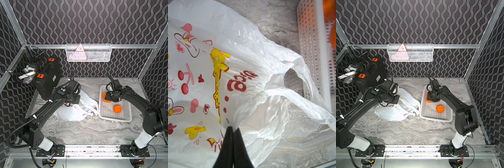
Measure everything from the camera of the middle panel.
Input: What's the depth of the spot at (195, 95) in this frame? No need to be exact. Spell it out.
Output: Nine inches.
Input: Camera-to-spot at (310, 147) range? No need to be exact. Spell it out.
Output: Fourteen inches.
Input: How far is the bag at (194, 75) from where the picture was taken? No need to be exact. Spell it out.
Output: Nine inches.
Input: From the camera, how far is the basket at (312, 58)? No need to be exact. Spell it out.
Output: Ten inches.
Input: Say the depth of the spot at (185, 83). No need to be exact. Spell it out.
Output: Nine inches.
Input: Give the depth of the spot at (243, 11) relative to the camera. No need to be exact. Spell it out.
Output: Eleven inches.
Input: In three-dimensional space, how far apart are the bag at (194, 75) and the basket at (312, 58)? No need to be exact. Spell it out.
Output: Twelve inches.
